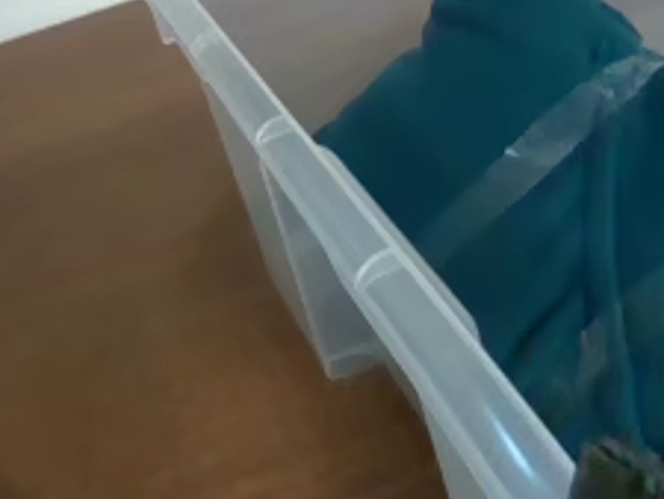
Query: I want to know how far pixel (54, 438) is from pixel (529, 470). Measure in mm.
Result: 223 mm
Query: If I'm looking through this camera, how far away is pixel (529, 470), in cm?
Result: Roughly 13.9 cm.
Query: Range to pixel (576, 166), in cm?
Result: It's roughly 27.4 cm from the lens.
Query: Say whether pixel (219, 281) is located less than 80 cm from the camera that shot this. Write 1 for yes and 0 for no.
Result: 1
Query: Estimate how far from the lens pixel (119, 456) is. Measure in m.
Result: It's roughly 0.315 m from the lens.
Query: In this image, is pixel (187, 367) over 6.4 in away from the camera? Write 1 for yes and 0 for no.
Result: 1
